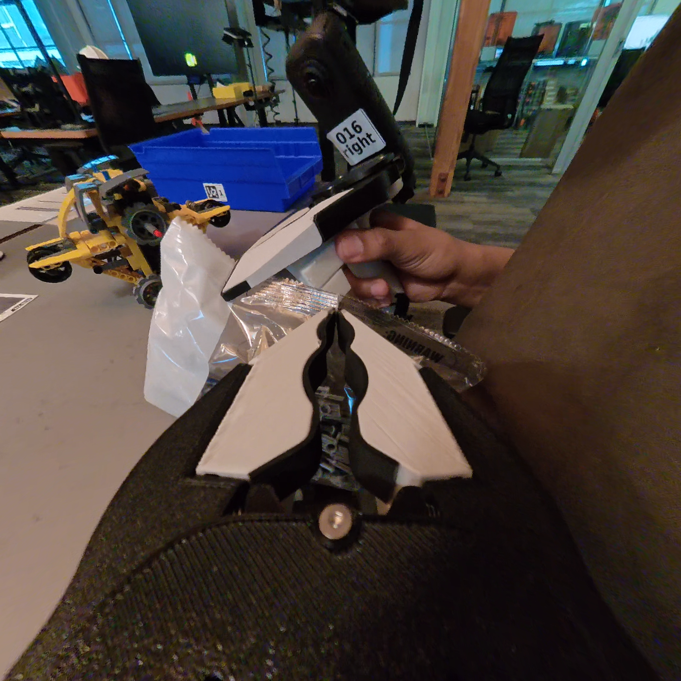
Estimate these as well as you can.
<question>I'd like the distance from the camera to the blue bin at (228,166). Give it in inches. Leave out the unit.</question>
<answer>19.1</answer>
<question>What's the camera's distance to the yellow brick vehicle at (121,236)? Give it in inches. Leave out the unit.</question>
<answer>11.5</answer>
<question>Distance from camera to the surface at (544,537): does it exceed 1 inch? (yes/no)</question>
<answer>Yes.</answer>
<question>Estimate, in the real 3D scene, the distance from the blue bin at (228,166) to the surface at (455,63). Give it in inches. Leave out the unit.</question>
<answer>101.1</answer>
<question>Check whether the distance from the camera to the grey table at (73,368) is below 7 inches. (yes/no)</question>
<answer>No.</answer>
